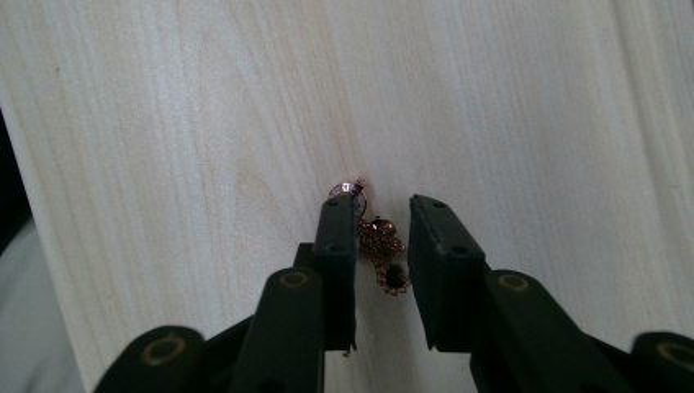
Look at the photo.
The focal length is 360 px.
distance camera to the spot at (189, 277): 0.114 m
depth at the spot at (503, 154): 0.112 m
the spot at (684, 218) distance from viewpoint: 0.113 m
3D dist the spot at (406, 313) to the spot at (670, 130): 0.101 m
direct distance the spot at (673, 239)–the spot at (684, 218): 0.008 m
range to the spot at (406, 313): 0.115 m
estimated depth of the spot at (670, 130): 0.111 m
